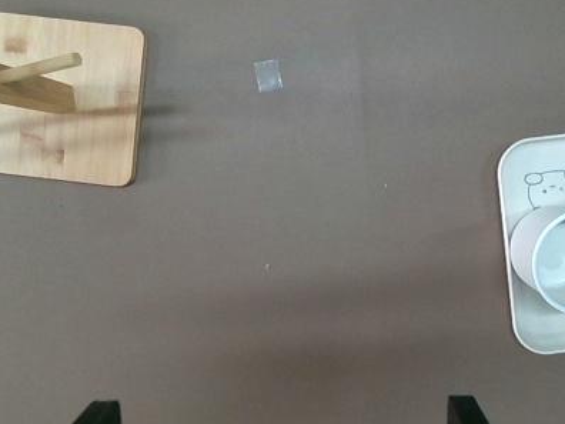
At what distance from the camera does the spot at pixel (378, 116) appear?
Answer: About 55.0 cm
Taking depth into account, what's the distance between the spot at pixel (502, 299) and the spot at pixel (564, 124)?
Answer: About 18.7 cm
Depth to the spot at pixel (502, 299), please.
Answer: About 55.2 cm
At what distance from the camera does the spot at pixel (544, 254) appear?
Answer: About 54.4 cm
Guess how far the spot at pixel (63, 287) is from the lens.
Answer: About 59.2 cm
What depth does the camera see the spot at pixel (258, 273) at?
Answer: About 57.2 cm
